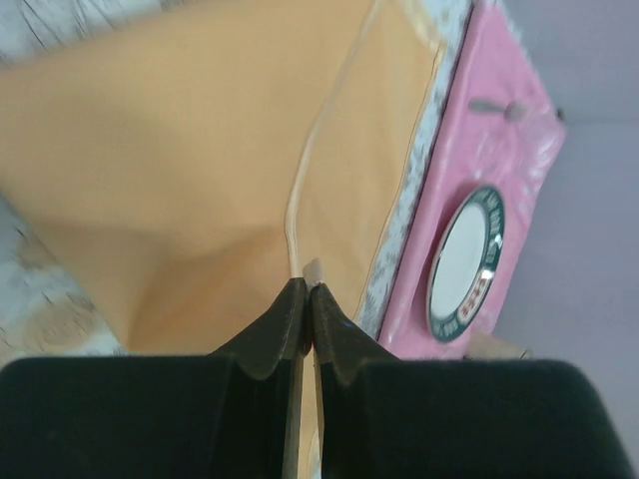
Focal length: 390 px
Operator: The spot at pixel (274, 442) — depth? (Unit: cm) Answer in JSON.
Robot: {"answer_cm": 6.0}
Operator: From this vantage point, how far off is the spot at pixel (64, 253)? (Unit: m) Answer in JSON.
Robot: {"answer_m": 0.171}
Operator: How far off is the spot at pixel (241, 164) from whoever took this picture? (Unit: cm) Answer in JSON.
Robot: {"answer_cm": 22.7}
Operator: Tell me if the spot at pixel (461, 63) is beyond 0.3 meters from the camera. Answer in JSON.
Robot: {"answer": true}
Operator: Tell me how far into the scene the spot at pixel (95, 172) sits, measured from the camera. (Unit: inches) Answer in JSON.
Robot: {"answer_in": 6.8}
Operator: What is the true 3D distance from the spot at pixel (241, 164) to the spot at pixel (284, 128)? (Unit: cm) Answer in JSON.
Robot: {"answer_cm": 3.8}
